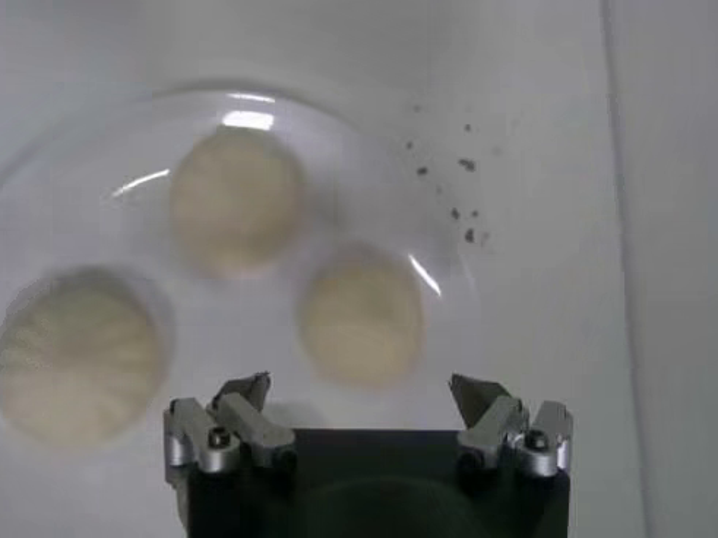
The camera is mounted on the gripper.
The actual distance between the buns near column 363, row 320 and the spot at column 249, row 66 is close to 0.188 meters.
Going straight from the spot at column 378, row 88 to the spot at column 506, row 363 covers 0.228 meters.
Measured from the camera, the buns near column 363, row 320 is 0.325 meters away.
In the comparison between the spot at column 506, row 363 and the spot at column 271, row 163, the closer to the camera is the spot at column 271, row 163.
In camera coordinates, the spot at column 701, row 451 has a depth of 0.410 meters.
